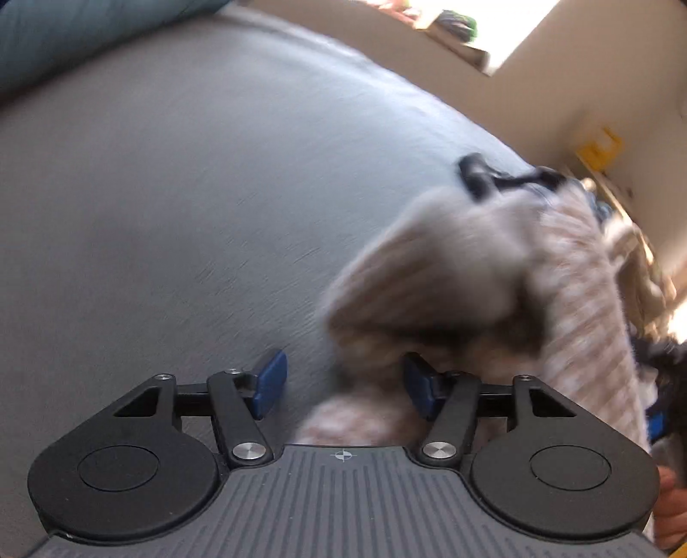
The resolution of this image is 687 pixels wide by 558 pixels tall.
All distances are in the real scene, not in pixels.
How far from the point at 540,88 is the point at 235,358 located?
6.038ft

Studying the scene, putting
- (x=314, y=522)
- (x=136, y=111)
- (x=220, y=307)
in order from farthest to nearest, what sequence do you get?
1. (x=136, y=111)
2. (x=220, y=307)
3. (x=314, y=522)

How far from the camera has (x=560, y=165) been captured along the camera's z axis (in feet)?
4.994

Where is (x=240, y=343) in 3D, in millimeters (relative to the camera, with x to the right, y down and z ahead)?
(-60, 32, 168)

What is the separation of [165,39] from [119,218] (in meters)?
0.367

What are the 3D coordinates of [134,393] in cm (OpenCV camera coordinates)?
(-6.5, 3.3, 7.7)

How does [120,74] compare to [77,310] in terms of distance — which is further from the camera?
[120,74]

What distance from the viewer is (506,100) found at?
4.294 ft

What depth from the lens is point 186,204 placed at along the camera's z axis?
0.639ft

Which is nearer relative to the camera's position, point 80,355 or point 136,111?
point 80,355

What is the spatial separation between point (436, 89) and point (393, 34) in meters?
0.348

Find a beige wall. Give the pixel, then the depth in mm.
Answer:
(515,94), 1275 mm

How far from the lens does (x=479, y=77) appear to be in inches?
48.21

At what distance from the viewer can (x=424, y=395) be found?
0.342 ft

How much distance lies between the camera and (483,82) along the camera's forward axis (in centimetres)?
124.5

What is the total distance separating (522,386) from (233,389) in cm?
9.1

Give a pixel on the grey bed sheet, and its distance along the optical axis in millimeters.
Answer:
[193,193], 202 millimeters

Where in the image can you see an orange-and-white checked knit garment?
(493, 274)

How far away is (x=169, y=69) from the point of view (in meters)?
0.268

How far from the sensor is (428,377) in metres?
0.106
